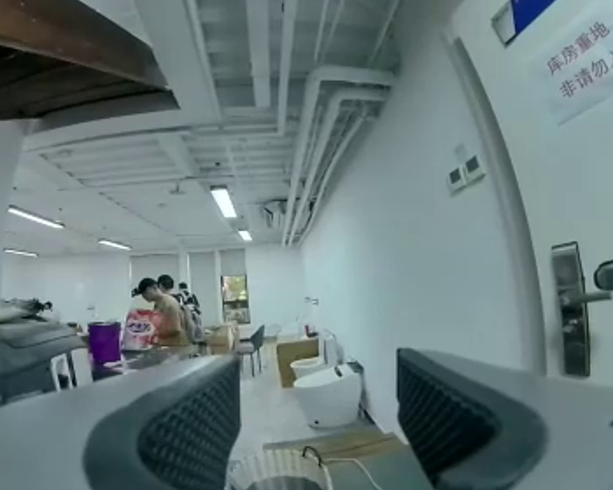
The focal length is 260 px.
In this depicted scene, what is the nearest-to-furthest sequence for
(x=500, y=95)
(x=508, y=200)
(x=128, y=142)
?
(x=500, y=95) → (x=508, y=200) → (x=128, y=142)

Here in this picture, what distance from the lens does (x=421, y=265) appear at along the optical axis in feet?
4.39

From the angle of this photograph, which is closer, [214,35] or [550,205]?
[550,205]

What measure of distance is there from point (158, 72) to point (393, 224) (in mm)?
1666

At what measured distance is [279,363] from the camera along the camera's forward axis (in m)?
3.58

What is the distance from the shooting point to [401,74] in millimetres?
1246

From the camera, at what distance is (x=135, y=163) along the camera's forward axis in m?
2.63

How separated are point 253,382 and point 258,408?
3.321 feet

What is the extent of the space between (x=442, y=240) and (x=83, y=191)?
422.0 cm

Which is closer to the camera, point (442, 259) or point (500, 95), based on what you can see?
point (500, 95)

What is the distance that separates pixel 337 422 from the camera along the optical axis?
90.14 inches

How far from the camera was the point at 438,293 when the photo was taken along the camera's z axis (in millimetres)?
1197

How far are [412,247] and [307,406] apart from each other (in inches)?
74.65

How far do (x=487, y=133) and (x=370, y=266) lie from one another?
1483 millimetres

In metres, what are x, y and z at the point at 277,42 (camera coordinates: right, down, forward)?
(-0.187, -1.223, 1.340)

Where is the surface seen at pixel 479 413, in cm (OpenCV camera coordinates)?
(4.2, 4.3, 5.3)

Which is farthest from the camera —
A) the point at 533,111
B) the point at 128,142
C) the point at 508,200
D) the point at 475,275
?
the point at 128,142

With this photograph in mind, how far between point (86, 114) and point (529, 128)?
2477 mm

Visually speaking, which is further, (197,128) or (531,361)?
(197,128)

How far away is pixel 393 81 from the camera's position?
1313 mm

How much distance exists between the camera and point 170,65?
1.18 meters

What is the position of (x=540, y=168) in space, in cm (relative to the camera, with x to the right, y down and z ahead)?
(60.6, -18.8, 52.7)

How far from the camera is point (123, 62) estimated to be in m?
0.81
